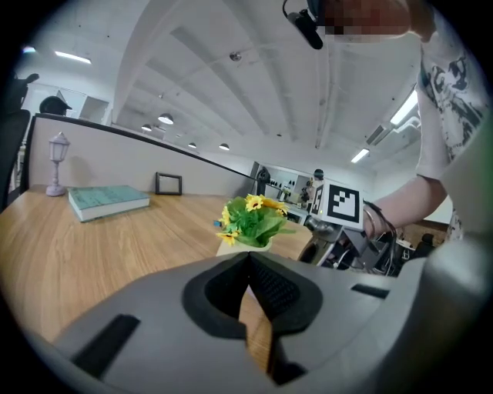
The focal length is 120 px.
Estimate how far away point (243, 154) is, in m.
6.075
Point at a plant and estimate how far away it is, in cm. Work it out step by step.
Position in the image: (250, 221)
Edge pixels: (220, 218), (285, 222)
Size in the image = √((285 − 220)² + (222 − 218)²) = 65 px
Actual size ≈ 12.1 cm
Distance = focal length × actual size ÷ size in the image = 120 × 12.1 ÷ 65 = 22.3 cm
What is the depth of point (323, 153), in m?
4.501
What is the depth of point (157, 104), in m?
3.267
